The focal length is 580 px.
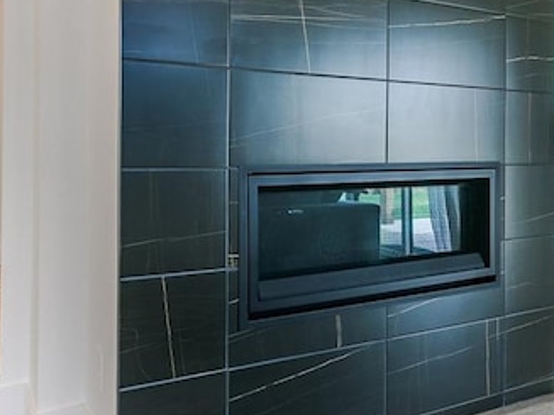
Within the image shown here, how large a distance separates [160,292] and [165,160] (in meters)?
0.37

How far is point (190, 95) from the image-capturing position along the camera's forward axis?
1.62m

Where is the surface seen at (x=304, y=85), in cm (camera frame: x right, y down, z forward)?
(9, -39, 180)

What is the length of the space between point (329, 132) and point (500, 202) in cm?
84

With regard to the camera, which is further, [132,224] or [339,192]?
[339,192]

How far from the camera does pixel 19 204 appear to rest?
2102 mm

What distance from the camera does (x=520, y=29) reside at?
87.9 inches

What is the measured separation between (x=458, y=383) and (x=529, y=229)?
0.67 meters

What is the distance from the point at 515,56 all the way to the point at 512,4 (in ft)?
0.69

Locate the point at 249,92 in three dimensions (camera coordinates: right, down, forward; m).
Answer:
(-0.08, -0.35, 1.71)

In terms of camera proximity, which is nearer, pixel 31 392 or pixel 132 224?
pixel 132 224

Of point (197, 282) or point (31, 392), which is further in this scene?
point (31, 392)

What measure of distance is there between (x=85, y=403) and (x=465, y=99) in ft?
5.61

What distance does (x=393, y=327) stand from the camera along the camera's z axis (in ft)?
6.74

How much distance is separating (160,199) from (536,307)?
5.36ft

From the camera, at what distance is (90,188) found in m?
1.97

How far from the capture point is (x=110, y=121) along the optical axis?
1627 millimetres

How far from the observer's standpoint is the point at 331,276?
6.44 ft

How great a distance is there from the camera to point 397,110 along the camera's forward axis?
1.99m

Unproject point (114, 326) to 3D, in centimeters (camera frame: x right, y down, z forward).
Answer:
(-44, 32, 165)

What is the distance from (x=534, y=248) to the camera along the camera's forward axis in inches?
92.7
